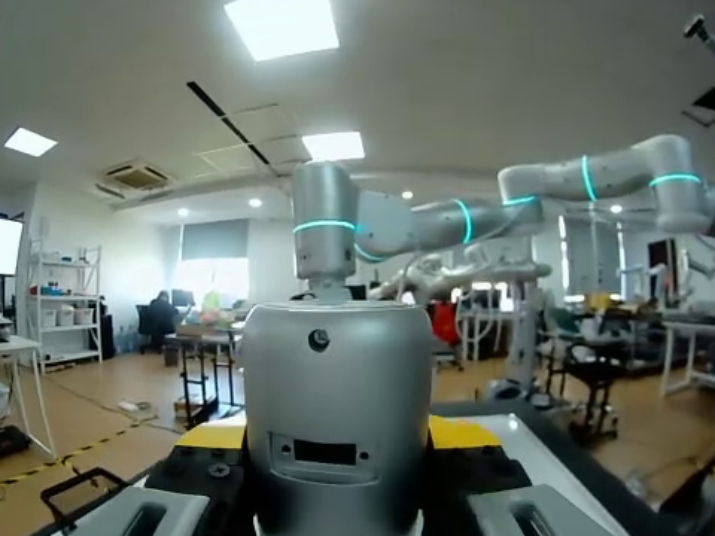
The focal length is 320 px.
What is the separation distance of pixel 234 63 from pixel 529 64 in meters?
2.140

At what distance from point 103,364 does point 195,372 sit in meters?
1.636

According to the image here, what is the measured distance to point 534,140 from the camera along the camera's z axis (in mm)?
2836

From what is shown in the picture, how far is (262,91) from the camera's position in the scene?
218.7 centimetres

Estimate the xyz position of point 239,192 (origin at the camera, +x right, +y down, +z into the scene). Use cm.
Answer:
(-167.0, -108.6, 418.2)

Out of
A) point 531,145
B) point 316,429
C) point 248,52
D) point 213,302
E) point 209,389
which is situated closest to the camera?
point 316,429

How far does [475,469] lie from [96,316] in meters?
5.287

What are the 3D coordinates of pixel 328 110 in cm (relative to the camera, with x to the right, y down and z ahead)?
(-24.7, -141.4, 257.6)

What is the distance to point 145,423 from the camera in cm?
185.6

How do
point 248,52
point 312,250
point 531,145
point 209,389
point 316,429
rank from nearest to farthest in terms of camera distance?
point 316,429, point 312,250, point 248,52, point 209,389, point 531,145

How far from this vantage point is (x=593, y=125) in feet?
7.394

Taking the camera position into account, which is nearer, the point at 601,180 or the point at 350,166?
the point at 601,180

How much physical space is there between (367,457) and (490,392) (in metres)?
2.480

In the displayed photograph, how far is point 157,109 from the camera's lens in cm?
210.5

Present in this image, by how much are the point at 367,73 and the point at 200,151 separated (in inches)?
81.68

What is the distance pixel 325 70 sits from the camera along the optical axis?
2.013m

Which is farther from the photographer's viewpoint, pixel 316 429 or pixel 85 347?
pixel 85 347

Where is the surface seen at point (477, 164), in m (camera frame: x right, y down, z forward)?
(1.499, -1.300, 3.597)

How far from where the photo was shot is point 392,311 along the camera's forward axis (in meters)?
0.078

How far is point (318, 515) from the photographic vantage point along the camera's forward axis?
2.56 inches

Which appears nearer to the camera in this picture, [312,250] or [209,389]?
[312,250]

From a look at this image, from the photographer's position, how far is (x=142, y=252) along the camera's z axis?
464.5cm

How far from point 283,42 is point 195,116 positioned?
4.177 ft
